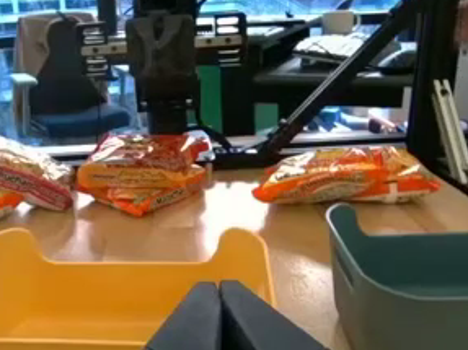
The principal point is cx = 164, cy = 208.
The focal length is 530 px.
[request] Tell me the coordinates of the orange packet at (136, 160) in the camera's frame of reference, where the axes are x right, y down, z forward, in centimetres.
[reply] (-3.3, -5.7, 61.5)
